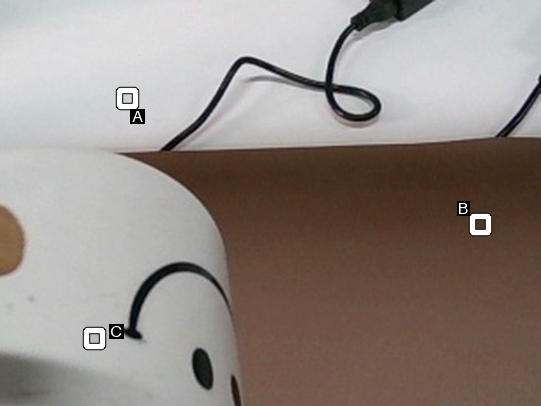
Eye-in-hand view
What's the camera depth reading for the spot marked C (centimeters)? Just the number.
12.3
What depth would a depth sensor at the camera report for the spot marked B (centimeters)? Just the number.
45.9
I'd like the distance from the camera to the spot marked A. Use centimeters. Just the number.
58.0
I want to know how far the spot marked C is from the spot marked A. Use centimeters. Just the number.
48.0
